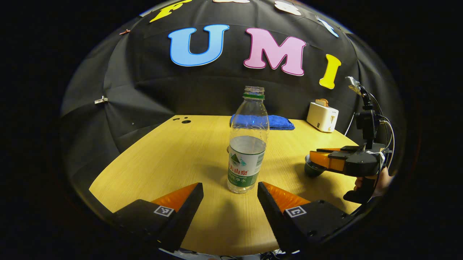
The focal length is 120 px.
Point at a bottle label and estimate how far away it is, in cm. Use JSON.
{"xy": [245, 163], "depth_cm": 18.3}
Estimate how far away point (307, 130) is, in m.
0.598
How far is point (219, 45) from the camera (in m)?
0.424
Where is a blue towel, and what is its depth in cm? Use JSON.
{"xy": [280, 124], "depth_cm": 58.4}
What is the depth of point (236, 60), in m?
0.489
